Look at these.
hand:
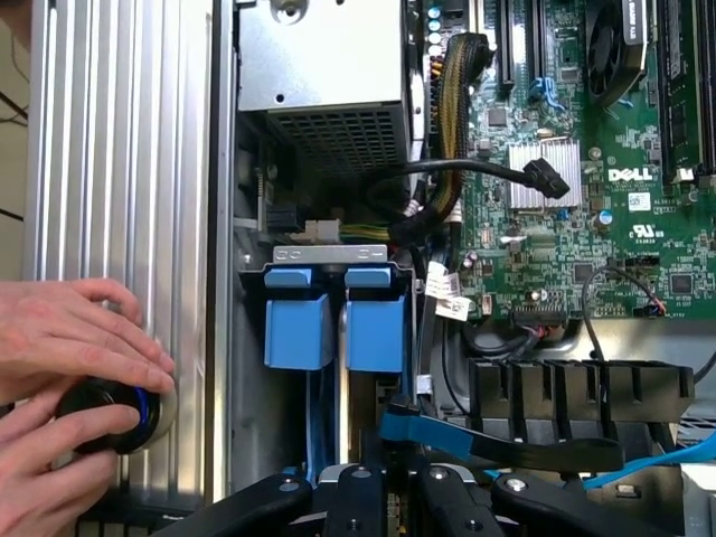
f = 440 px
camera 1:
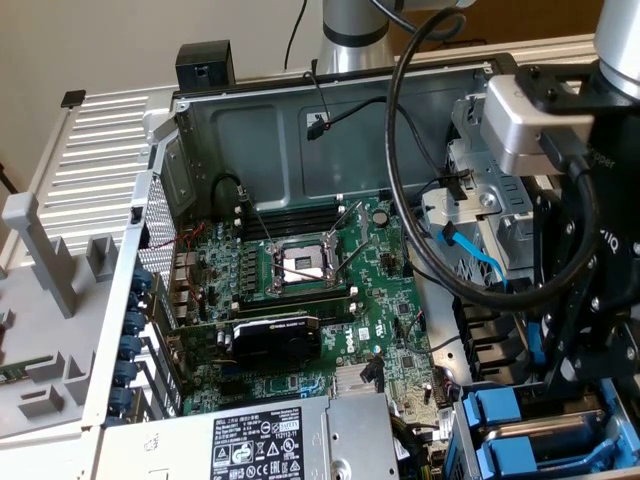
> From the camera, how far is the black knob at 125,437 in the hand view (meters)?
0.304 m
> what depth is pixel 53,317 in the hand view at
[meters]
0.283 m
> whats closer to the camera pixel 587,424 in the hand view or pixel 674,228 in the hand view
pixel 587,424 in the hand view
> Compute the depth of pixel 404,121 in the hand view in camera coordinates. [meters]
0.178 m
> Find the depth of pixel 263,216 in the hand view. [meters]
0.186 m
